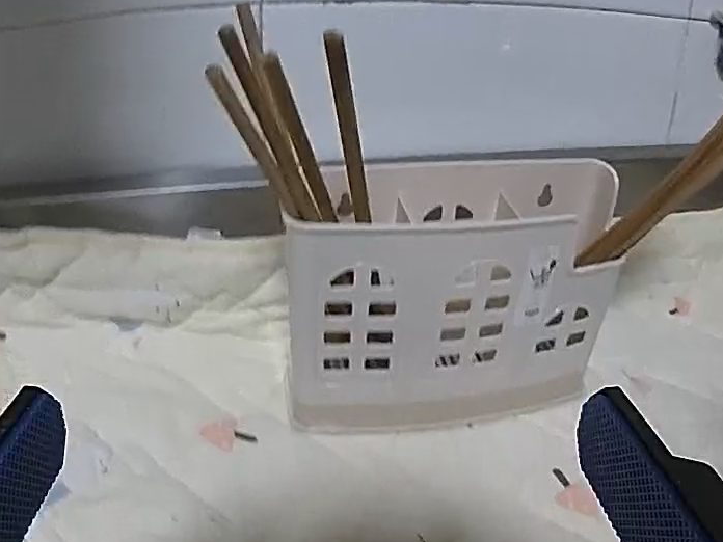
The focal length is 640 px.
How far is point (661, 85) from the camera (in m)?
0.45
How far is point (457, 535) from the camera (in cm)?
29.6
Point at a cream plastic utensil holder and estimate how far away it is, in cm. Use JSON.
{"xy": [456, 308], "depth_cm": 32.3}
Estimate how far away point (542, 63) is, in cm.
42.4
